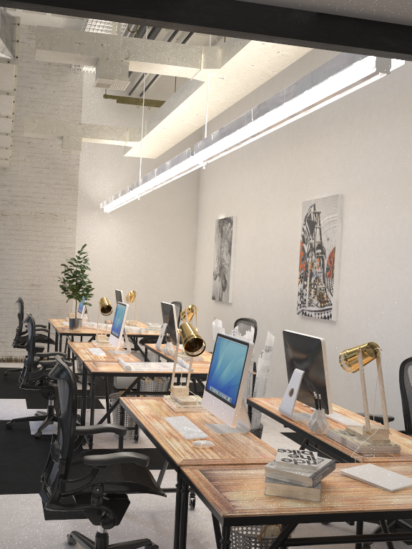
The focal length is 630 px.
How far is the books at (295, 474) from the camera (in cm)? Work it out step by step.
Opposite edges: (264, 474), (335, 468)
Real size: about 27.5 cm
Size in the image = sqrt((335 - 264)^2 + (474 - 468)^2) = 71 px
Depth = focal length * real size / size in the image = 630 * 27.5 / 71 = 244.0 cm
